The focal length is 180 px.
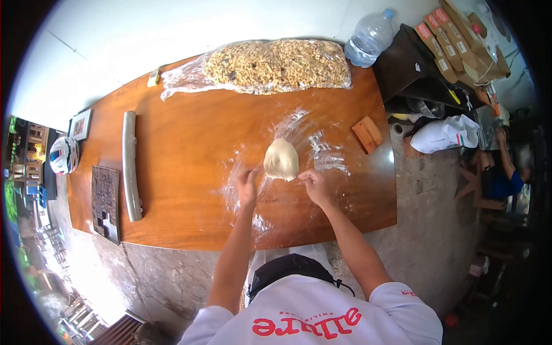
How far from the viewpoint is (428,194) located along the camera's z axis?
142.6cm

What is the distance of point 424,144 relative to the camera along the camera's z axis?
4.204 feet

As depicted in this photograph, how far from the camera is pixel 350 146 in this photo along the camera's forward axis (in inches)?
26.34

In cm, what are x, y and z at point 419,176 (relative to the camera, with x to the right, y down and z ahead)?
(153.1, 6.1, 142.3)

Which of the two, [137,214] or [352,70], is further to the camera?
[352,70]

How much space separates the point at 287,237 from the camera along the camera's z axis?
2.119 feet

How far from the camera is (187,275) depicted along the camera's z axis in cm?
139.3

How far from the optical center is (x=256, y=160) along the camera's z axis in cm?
66.2

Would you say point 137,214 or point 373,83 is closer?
point 137,214

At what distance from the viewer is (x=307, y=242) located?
0.66 m

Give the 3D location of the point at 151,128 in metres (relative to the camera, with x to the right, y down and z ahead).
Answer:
(-0.570, -0.197, 0.650)

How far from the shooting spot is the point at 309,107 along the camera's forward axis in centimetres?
67.1

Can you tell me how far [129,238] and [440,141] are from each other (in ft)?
7.29

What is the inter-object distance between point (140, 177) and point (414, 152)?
7.149ft

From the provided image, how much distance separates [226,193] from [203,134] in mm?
256

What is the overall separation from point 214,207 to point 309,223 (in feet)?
1.23

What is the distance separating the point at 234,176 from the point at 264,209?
165mm

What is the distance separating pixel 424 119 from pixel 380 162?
1.22 metres

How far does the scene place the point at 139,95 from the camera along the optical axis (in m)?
0.66

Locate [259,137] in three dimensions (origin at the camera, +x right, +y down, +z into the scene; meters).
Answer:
(-0.060, -0.130, 0.667)
